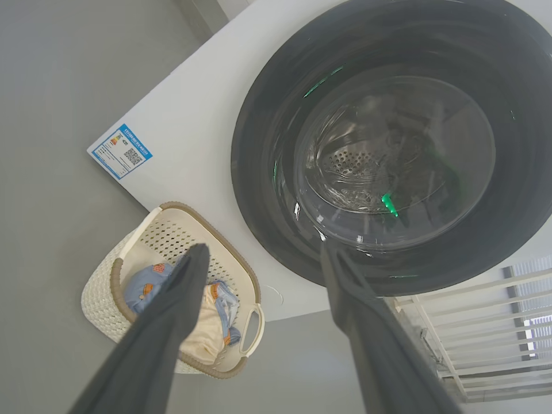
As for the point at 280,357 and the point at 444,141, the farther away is the point at 280,357.
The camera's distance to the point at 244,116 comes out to 385 millimeters.
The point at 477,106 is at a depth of 367 millimeters.
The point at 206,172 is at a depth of 473 millimeters.
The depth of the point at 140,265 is 512 millimeters.
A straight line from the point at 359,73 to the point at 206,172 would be 274 millimeters long.
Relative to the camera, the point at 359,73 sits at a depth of 354 millimeters.
